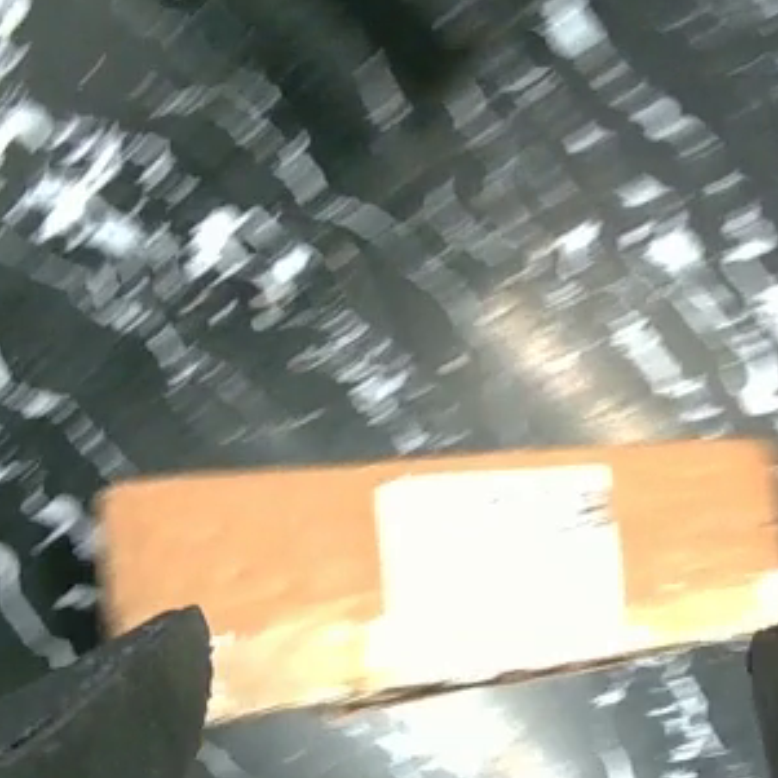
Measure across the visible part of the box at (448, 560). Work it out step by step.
True span ≈ 7.2 cm
Edges: (440, 458), (458, 685)
Span in pixels = √((458 − 440)² + (685 − 458)²) = 228 px
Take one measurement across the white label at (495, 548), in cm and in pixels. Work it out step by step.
True span ≈ 6.4 cm
Edges: (492, 470), (502, 669)
Span in pixels = √((502 − 492)² + (669 − 470)²) = 199 px
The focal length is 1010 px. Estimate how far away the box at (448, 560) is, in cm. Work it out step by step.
Distance = focal length × true span ÷ span in pixels = 1010 × 7.2 ÷ 228 = 31.9 cm
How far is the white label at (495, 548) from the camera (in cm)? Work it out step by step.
Distance = focal length × true span ÷ span in pixels = 1010 × 6.4 ÷ 199 = 32.5 cm
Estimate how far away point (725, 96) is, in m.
0.472
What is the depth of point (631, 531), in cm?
34.3
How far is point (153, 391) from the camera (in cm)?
36.2
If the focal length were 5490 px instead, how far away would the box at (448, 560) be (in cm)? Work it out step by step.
Distance = focal length × true span ÷ span in pixels = 5490 × 7.2 ÷ 228 = 173.4 cm
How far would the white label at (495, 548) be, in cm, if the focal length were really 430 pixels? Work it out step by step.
Distance = focal length × true span ÷ span in pixels = 430 × 6.4 ÷ 199 = 13.8 cm
